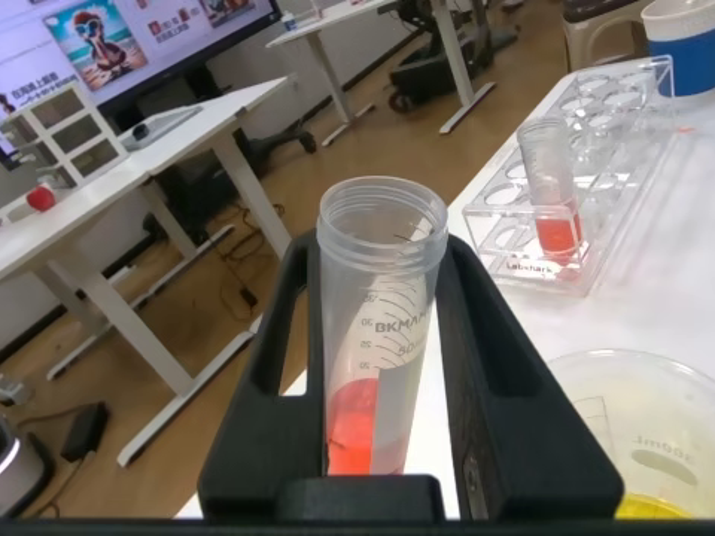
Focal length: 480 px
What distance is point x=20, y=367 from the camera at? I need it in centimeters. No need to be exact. Depth: 240 cm.
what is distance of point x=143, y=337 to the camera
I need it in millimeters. Approximately 1460 mm.
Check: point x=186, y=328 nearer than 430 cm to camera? Yes.
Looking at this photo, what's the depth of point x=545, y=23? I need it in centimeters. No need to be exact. The depth is 339 cm.
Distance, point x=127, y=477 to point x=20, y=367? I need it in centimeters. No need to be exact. Looks like 141 cm.
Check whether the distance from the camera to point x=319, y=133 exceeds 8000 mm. No.
